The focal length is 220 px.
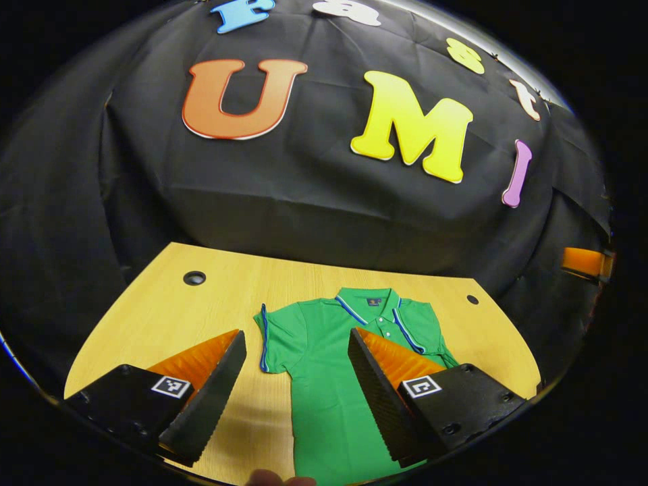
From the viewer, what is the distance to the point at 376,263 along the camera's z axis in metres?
0.609

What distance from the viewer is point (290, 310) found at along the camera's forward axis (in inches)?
15.38

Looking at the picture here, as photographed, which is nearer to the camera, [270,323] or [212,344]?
[212,344]

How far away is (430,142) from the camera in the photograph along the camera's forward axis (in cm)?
45.0

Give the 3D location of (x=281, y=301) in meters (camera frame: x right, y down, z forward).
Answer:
(-0.084, 0.133, 0.410)

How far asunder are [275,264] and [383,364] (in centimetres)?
46.1

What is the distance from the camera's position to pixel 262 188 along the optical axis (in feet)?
1.535

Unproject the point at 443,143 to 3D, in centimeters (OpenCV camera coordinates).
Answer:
(32.2, -29.6, 45.0)

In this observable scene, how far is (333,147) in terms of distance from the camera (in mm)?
444

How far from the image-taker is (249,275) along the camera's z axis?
0.461m

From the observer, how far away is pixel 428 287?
0.571m

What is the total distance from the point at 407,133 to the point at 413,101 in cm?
11.2

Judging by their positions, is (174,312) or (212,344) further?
(174,312)

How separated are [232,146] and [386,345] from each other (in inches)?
19.49

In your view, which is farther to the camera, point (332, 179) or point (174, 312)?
point (332, 179)

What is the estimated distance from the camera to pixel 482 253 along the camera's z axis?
62.5 cm

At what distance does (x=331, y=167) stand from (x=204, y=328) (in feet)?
1.483
